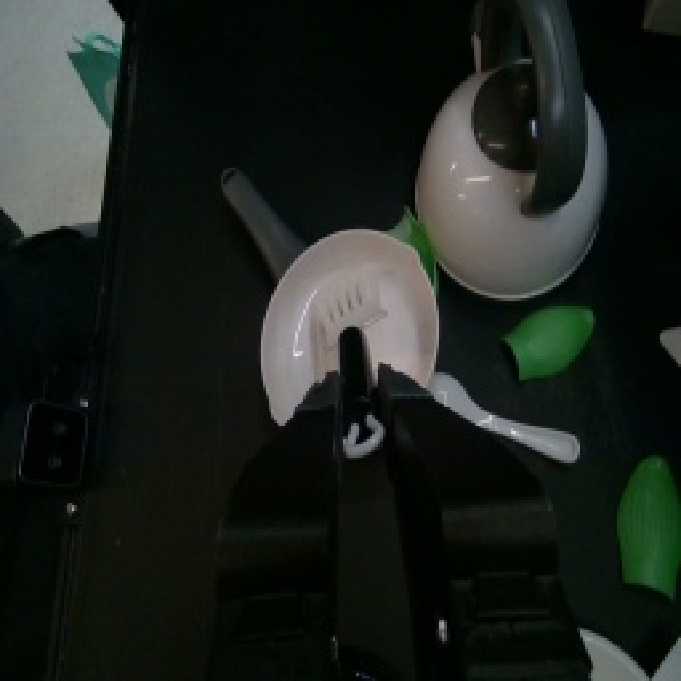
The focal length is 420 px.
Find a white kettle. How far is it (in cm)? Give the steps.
Location: (512, 182)
Edge pixels: (424, 150), (605, 150)
Span in pixels = 605 − 424 = 181 px
True span ≈ 11.1 cm
Distance = focal length × true span / span in pixels = 420 × 11.1 / 181 = 25.8 cm
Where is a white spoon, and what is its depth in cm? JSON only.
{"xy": [559, 445], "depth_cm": 26.3}
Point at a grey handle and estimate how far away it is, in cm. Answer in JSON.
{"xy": [277, 246], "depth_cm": 32.1}
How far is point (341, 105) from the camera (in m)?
0.38
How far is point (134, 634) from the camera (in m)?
0.28
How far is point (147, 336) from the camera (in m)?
0.34
